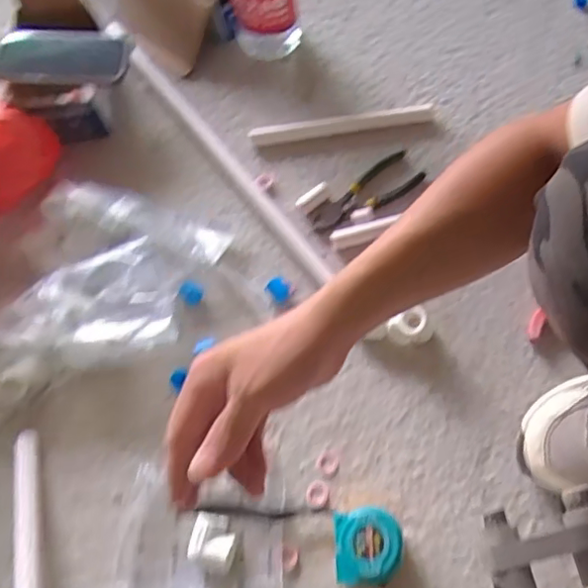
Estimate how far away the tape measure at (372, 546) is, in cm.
52.9
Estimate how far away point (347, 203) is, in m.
0.705
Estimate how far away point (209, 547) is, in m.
0.522
